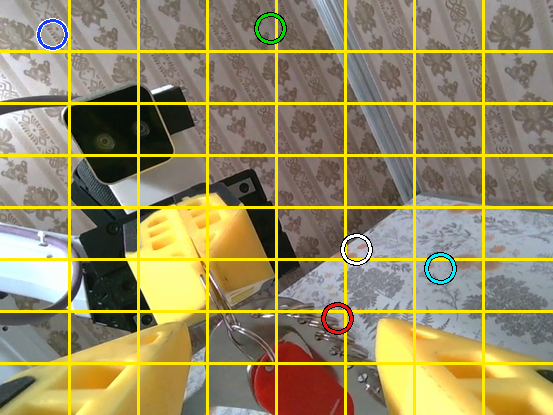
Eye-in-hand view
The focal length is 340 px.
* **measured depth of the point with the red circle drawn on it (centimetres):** 59.2
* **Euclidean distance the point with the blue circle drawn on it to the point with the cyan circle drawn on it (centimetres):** 82.8
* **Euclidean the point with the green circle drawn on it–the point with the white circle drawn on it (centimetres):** 53.6
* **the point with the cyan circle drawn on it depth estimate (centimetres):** 56.8
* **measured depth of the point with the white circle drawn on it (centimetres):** 76.2
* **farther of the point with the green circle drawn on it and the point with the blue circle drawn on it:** point with the green circle drawn on it
